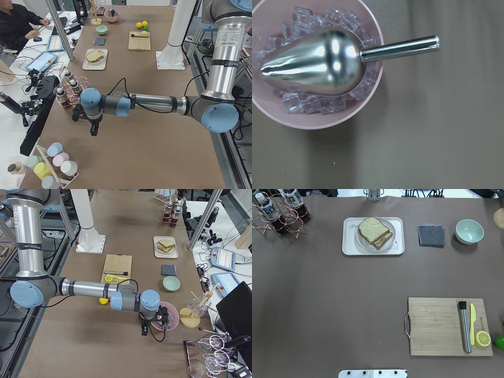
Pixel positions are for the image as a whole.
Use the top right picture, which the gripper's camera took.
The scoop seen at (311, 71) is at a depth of 23.4 centimeters.
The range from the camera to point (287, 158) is 34.0 centimeters.
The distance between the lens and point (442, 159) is 33.4 centimeters.
